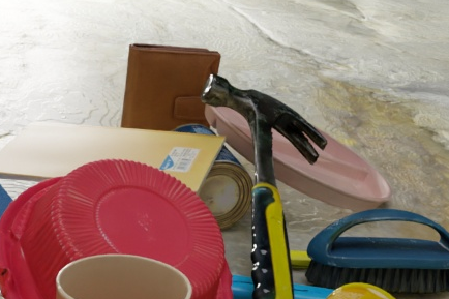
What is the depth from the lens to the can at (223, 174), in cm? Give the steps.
Edge pixels: (183, 124), (243, 217)
Real size across the line of sight ≈ 11.2 cm
Size in the image = sqrt((243 - 183)^2 + (217 - 124)^2) = 111 px
Focal length ≈ 950 px
Depth = focal length * real size / size in the image = 950 * 11.2 / 111 = 95.9 cm
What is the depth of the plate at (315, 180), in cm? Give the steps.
Edge pixels: (204, 112), (390, 195)
Real size across the line of sight ≈ 22.2 cm
Size in the image = sqrt((390 - 204)^2 + (195 - 112)^2) = 204 px
Depth = focal length * real size / size in the image = 950 * 22.2 / 204 = 103.4 cm
